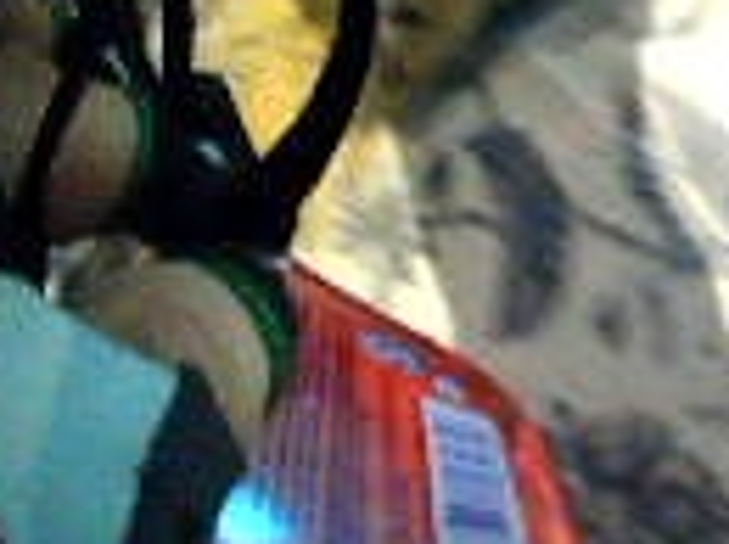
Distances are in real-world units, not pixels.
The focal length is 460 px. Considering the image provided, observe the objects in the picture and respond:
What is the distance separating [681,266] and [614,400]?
5.1cm

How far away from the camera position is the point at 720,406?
106 mm

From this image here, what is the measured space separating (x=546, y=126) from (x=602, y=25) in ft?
0.134

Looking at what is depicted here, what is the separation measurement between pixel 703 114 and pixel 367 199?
0.139 m

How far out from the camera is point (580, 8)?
132mm

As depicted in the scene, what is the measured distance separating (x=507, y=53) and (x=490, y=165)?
1.67 inches

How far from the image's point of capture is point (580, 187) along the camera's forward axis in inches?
5.32

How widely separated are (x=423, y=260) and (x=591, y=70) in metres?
0.095

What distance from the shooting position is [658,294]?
11.8 centimetres

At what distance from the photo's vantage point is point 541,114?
14.4 centimetres

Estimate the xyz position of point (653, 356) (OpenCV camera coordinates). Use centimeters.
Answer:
(8.6, 2.8, 12.1)

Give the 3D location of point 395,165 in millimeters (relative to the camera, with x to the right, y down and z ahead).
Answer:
(11, -43, 192)

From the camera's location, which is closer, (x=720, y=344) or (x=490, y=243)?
(x=720, y=344)

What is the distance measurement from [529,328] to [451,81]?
99 mm

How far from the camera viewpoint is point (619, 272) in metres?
0.127

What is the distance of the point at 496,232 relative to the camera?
0.159 metres

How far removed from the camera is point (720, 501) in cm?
10.7

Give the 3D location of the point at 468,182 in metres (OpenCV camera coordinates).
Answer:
(0.037, -0.033, 0.166)

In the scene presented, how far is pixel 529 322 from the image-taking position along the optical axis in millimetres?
151
